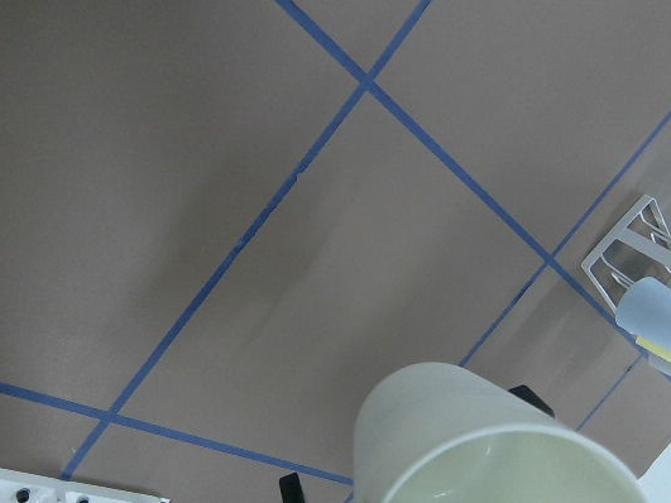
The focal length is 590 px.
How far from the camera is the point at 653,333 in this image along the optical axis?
2.373 feet

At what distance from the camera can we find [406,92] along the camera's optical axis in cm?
54.5

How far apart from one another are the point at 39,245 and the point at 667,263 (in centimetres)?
70.9

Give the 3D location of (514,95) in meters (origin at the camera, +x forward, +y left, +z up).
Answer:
(0.611, -0.186, 0.162)

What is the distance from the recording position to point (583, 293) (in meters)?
0.851

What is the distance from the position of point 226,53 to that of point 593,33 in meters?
0.404

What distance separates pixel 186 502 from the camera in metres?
0.661

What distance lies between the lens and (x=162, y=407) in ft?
1.909

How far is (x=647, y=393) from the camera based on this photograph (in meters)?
1.120

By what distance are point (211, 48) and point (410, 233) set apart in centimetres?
29.0

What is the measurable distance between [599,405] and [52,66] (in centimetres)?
100.4

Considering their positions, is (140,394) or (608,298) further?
(608,298)

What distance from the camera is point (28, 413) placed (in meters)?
0.513

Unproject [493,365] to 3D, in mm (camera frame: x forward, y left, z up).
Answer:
(827, -219, -159)

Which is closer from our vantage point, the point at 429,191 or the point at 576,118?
the point at 429,191

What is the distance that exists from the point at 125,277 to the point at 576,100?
0.512 meters

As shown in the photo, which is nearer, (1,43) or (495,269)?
(1,43)

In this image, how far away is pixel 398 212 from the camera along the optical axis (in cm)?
61.1

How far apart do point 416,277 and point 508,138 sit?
0.595 ft

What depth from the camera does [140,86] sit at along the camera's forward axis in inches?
16.96

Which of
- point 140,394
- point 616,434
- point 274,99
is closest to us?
point 274,99

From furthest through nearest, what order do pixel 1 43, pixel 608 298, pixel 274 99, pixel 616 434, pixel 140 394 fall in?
pixel 616 434 → pixel 608 298 → pixel 140 394 → pixel 274 99 → pixel 1 43

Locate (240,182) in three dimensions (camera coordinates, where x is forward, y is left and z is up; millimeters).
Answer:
(507, 82, 60)
